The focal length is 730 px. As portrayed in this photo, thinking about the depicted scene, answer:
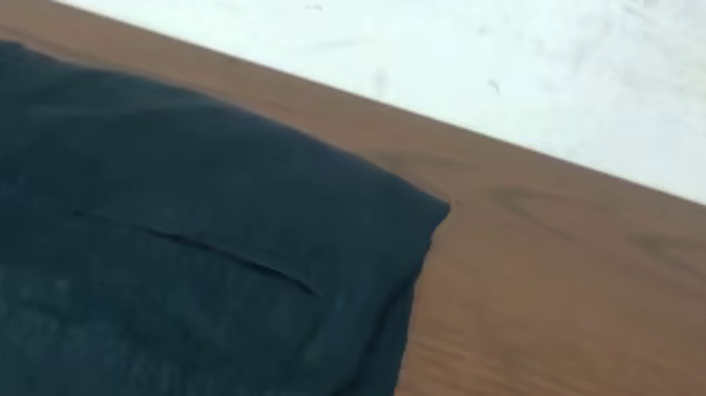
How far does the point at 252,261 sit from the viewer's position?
1.018 ft

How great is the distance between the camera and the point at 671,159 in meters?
0.579

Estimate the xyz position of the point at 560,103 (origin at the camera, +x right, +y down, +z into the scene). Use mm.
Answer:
(166, -75, 576)

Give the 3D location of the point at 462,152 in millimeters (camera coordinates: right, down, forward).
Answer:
(85, -35, 560)

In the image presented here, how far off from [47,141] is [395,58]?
1.038 ft

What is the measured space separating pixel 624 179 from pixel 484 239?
0.201m

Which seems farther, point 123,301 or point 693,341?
point 693,341

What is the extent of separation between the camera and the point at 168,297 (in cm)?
28.5

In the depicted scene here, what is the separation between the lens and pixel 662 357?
15.74 inches

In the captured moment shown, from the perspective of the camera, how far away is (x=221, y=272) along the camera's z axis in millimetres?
302

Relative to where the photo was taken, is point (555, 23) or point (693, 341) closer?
point (693, 341)

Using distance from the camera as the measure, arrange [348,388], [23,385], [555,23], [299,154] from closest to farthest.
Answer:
[23,385] → [348,388] → [299,154] → [555,23]

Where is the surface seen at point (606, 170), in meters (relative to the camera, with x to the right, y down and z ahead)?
(0.212, -0.023, 0.593)

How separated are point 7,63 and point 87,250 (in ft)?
0.494

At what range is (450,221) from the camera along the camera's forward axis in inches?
18.57

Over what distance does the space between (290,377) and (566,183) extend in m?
0.350

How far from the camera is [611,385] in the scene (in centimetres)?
36.8

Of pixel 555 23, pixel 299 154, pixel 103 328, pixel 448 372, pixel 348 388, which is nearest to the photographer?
pixel 103 328

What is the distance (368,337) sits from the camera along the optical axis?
12.50 inches

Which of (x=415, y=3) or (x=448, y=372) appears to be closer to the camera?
(x=448, y=372)

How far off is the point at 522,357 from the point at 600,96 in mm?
277

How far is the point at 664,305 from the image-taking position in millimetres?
447

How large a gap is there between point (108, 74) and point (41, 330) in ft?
0.619
